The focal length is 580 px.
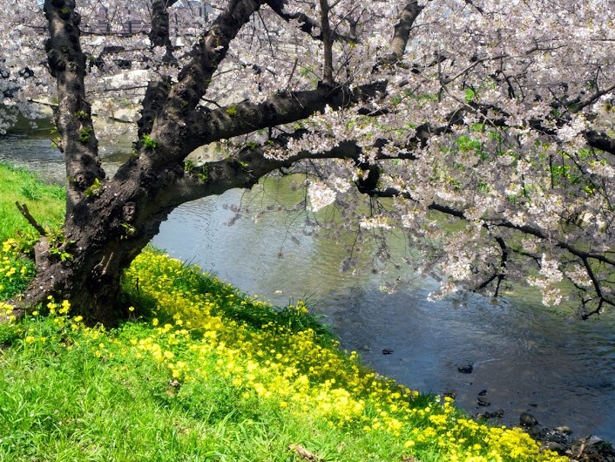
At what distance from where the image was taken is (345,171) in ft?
25.9

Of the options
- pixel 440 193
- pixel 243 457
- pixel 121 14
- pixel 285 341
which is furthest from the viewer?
pixel 121 14

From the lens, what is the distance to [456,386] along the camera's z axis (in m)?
8.66

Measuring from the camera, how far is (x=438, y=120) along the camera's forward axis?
5.83 meters

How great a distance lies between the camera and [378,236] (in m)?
8.84

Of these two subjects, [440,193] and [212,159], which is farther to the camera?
[212,159]

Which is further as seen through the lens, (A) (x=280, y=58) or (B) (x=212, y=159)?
(B) (x=212, y=159)

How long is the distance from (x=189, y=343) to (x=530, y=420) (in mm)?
4803

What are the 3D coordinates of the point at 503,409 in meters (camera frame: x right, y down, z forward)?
(2.75, 2.50, 8.12)

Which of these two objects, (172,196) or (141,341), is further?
(172,196)

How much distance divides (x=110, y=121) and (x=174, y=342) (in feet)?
20.2

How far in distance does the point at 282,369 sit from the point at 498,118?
334cm

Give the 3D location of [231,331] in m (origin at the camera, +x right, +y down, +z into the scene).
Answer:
(-0.95, 1.26, 7.31)

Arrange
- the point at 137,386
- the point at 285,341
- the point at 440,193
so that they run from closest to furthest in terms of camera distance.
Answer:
1. the point at 137,386
2. the point at 440,193
3. the point at 285,341

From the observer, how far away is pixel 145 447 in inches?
141

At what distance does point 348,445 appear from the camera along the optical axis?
4.18 metres

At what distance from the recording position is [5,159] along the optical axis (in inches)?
848

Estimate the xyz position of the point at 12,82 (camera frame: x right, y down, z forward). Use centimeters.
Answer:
(-838, -422, 1671)

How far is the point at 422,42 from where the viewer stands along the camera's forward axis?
27.8ft

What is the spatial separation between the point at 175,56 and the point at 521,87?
4204 mm

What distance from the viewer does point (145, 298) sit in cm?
682

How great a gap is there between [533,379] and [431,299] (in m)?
3.07

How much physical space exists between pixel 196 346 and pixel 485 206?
3116 millimetres
